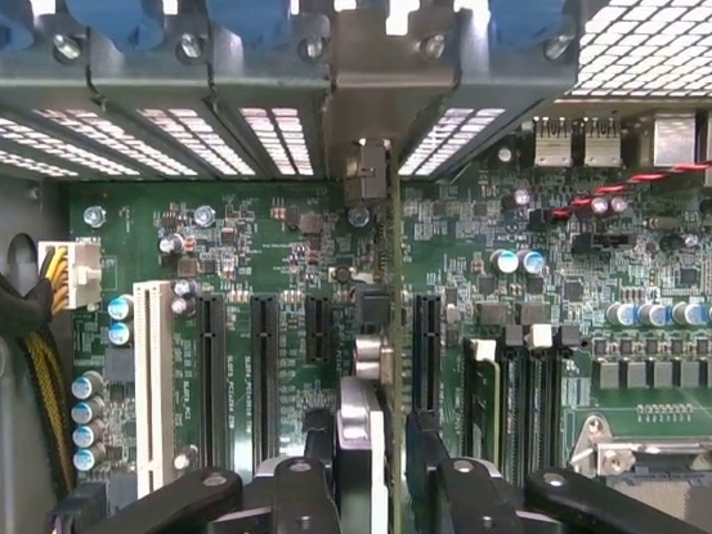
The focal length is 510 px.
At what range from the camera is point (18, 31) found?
0.253ft

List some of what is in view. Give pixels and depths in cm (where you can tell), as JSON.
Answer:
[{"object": "motherboard", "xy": [255, 236], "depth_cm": 19.3}, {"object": "gpu", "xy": [393, 344]}]

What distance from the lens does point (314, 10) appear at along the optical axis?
0.083 metres

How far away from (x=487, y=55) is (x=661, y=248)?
152 millimetres

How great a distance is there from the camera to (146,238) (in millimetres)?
192

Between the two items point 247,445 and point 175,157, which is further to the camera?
point 247,445

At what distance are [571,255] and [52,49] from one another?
17.9 cm

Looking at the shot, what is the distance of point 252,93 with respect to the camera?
3.54 inches

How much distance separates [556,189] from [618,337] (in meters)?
0.063

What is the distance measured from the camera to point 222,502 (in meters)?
0.093

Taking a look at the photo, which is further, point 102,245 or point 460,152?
point 102,245

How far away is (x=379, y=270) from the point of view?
151 millimetres

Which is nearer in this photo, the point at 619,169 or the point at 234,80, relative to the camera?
the point at 234,80

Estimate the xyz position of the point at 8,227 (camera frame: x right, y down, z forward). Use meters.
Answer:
(-0.116, -0.013, 0.165)

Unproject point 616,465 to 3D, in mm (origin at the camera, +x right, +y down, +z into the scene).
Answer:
(100, 77, 195)

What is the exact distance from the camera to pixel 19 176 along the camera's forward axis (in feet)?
0.553

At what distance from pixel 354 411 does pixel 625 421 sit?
126mm

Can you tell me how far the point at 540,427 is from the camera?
0.645 ft
